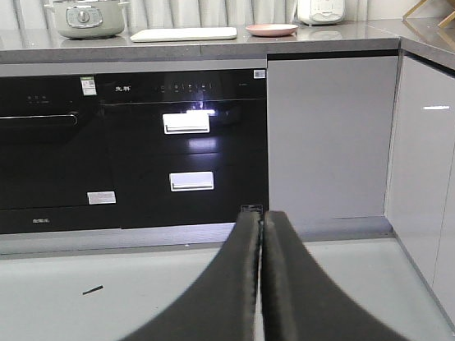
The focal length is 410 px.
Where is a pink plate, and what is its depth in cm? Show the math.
Location: (278, 29)
Opposite edges: (247, 30), (296, 30)
Span in the image = 296 - 247 = 49 px
True span ~ 17.8 cm
Distance = focal length * true span / span in the image = 410 * 17.8 / 49 = 148.9 cm
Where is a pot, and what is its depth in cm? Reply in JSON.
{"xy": [92, 17], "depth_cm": 147.5}
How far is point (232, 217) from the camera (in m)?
1.641
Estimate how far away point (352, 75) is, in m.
1.433
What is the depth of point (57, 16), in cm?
149.1
